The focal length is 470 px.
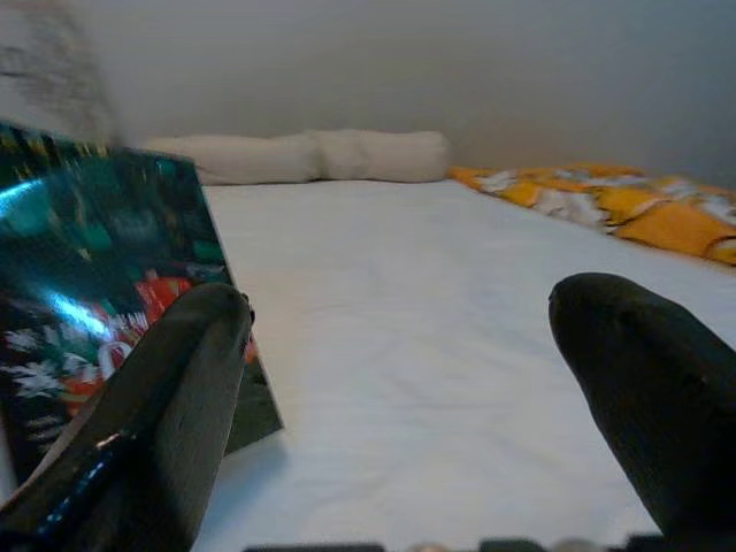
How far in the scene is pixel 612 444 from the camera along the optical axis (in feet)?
0.284

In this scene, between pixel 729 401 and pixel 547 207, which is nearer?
pixel 729 401

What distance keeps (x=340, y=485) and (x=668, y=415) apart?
0.262 m

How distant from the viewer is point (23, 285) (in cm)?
22.3

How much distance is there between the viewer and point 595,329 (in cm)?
8.5

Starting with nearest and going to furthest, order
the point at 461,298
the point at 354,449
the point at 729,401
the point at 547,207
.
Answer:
the point at 729,401 → the point at 354,449 → the point at 461,298 → the point at 547,207

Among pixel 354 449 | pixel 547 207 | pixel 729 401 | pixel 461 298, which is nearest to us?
pixel 729 401

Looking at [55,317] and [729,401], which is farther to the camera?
[55,317]

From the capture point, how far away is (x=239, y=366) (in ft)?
0.318

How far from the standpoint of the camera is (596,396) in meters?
0.089

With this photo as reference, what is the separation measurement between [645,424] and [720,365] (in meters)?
0.016

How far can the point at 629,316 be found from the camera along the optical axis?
0.252 feet

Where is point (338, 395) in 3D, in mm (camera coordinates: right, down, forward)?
(-23, 99, 380)

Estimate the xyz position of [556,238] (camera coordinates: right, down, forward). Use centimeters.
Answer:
(33.3, -6.1, 82.0)

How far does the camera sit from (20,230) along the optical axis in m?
0.229

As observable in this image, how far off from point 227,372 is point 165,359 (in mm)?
22

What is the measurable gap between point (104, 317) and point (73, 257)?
3.5 cm

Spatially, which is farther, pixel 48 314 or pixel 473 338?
pixel 473 338

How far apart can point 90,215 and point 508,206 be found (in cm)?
90.1

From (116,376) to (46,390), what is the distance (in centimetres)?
19.4

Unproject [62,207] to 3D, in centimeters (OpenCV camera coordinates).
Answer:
(-16.0, -3.5, 24.5)

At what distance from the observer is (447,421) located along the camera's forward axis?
352 millimetres

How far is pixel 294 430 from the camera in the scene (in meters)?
0.340
